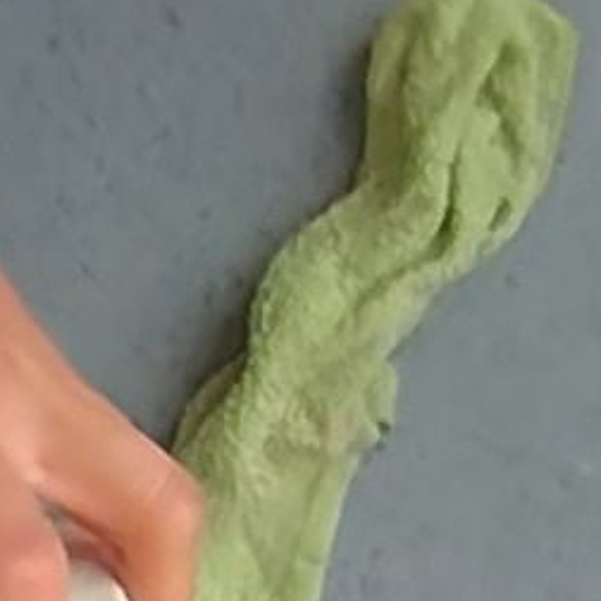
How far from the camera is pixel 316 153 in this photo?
512 mm

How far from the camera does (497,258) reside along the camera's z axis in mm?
514

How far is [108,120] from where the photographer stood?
0.515m

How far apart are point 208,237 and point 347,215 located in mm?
53

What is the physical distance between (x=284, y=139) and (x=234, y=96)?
22mm

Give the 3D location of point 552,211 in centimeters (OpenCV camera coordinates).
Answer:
(8.3, -2.9, 51.5)

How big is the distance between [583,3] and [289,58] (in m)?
0.100

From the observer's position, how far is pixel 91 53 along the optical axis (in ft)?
1.699

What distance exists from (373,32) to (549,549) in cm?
17.6

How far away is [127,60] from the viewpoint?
1.697 ft

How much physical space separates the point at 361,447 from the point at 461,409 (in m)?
0.037

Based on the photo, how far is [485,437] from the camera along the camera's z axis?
501 millimetres

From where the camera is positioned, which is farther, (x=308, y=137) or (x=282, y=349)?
(x=308, y=137)

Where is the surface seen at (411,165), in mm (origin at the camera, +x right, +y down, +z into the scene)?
(34, -41, 477)

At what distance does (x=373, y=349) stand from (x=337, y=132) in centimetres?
8.5

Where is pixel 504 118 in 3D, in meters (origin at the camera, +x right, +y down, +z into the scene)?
(0.065, -0.058, 0.496)

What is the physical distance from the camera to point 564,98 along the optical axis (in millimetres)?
511

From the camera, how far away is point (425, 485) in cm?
50.1

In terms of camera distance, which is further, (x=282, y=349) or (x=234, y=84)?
(x=234, y=84)

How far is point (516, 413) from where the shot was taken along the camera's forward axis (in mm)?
502
